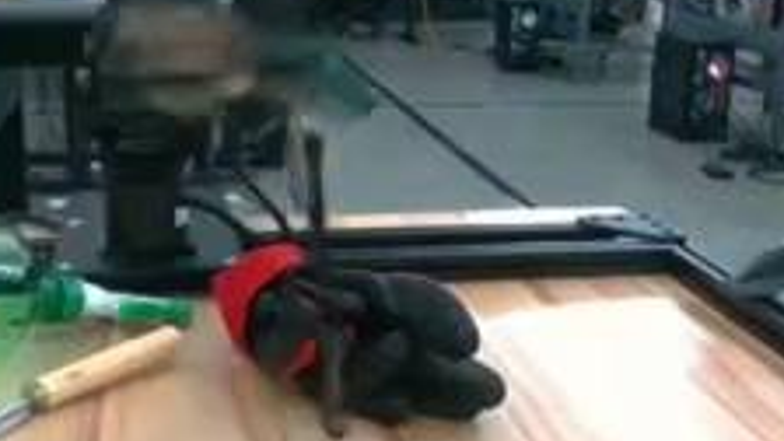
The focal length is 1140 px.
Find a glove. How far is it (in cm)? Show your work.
Location: (362, 334)
Opposite edges: (309, 390), (421, 278)
Apparent size = √((421 - 309)² + (390 - 278)²) = 158 px
Real size ≈ 8.1 cm
Depth = focal length · real size / apparent size = 1140 · 8.1 / 158 = 58.4 cm
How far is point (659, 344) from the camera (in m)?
0.677
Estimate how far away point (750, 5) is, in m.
5.407
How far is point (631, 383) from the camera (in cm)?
62.1
